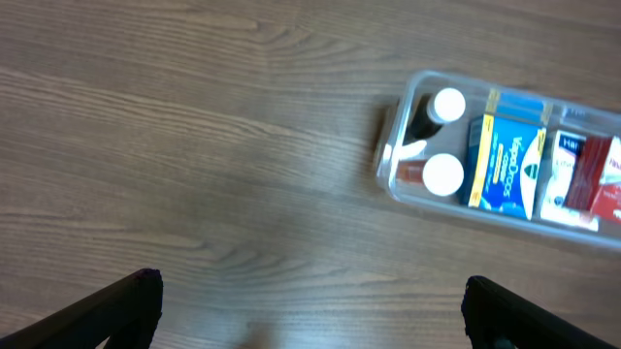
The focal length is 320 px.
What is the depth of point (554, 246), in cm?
41.7
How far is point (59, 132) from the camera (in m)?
0.382
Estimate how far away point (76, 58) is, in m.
0.383
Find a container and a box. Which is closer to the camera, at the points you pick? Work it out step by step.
Container: at (557, 114), depth ≈ 33.3 cm
Box: at (506, 142), depth ≈ 37.4 cm
Depths: 33.3 < 37.4
Answer: container
